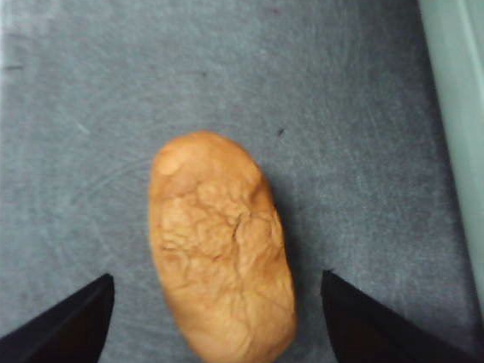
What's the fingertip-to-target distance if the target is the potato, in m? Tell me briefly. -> 0.016 metres away.
